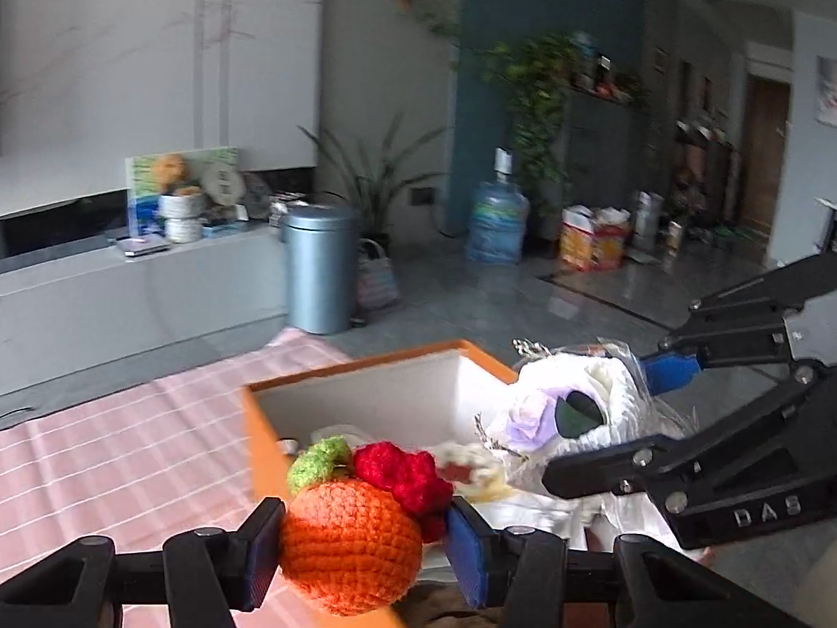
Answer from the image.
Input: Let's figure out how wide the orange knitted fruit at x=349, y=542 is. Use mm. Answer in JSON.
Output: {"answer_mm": 35}
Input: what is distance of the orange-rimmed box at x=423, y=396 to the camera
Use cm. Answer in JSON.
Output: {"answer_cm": 46.9}
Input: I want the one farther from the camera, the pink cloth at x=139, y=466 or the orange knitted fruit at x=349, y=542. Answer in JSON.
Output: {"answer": "pink cloth"}
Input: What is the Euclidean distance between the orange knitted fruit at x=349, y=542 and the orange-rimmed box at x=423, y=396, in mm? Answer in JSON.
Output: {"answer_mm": 354}
